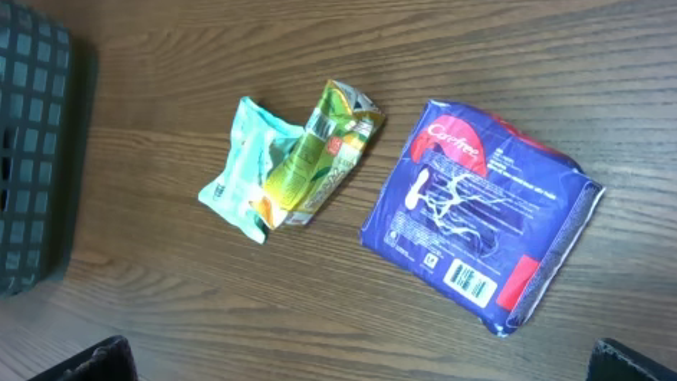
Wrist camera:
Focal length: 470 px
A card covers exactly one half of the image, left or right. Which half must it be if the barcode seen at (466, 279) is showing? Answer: Left.
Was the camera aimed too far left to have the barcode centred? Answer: Yes.
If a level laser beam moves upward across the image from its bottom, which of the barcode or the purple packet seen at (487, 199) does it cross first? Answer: The barcode.
